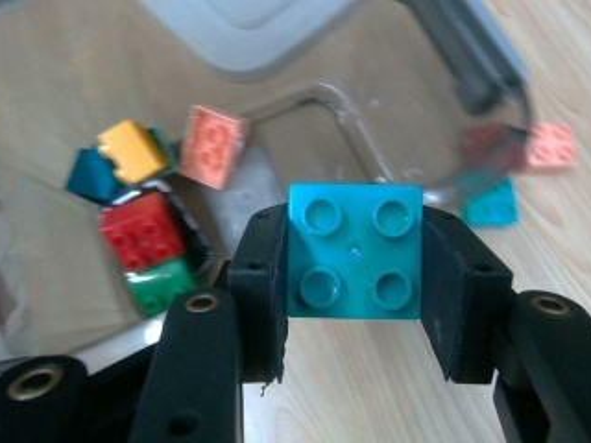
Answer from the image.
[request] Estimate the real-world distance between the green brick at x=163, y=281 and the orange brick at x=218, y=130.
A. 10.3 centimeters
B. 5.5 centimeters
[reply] A. 10.3 centimeters
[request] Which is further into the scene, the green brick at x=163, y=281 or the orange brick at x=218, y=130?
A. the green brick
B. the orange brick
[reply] B. the orange brick
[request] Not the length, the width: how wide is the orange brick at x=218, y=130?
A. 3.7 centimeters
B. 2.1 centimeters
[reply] A. 3.7 centimeters
